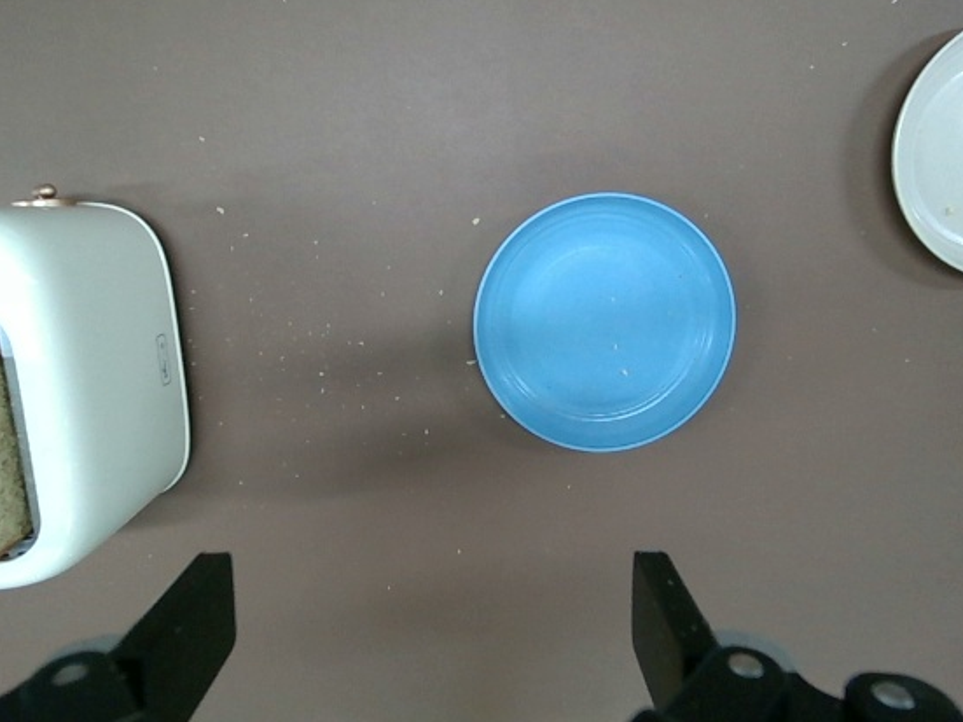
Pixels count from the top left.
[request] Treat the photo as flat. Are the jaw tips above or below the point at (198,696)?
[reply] above
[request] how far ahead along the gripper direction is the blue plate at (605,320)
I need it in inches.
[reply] around 14.5 in
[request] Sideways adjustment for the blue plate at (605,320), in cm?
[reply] 10.9 cm right
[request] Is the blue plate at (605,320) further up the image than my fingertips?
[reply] yes
